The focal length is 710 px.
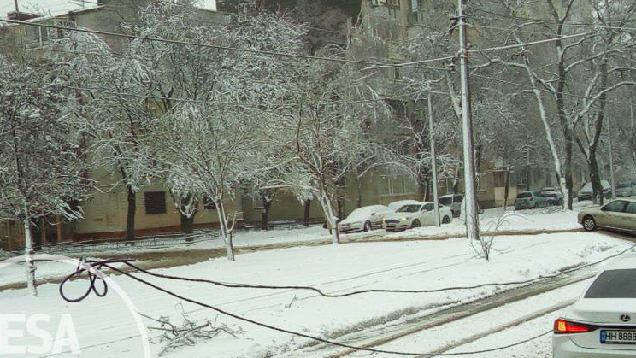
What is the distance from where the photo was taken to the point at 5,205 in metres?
19.8

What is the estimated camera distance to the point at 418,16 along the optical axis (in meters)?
57.8

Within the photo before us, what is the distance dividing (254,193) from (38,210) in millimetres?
19595

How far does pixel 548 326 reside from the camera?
1063 centimetres

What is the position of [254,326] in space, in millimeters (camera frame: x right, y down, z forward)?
(-1070, 2524, 12191)

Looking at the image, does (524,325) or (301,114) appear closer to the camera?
(524,325)

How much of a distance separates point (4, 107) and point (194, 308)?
7.99 m

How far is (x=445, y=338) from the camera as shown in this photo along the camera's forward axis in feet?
34.5

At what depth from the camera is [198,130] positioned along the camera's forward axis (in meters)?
24.1

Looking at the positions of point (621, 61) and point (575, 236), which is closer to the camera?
point (575, 236)

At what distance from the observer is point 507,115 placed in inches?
1506

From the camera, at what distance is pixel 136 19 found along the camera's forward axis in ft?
131

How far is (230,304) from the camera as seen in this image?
14.5 meters

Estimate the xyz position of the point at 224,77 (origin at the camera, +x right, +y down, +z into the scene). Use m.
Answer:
(-4.61, -5.09, 36.80)

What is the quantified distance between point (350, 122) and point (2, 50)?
14.6 meters

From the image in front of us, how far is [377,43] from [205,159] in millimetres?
18880

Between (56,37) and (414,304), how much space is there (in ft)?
100

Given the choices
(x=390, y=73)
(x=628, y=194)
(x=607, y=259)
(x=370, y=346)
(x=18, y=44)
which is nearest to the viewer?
(x=370, y=346)

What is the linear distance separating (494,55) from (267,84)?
11973 mm

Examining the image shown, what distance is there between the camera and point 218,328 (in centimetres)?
1150

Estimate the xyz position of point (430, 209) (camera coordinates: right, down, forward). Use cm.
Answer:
(642, 175, 3994)

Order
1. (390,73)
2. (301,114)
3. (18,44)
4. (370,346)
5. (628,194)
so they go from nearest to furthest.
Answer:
1. (370,346)
2. (301,114)
3. (18,44)
4. (390,73)
5. (628,194)

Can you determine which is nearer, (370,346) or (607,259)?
(370,346)
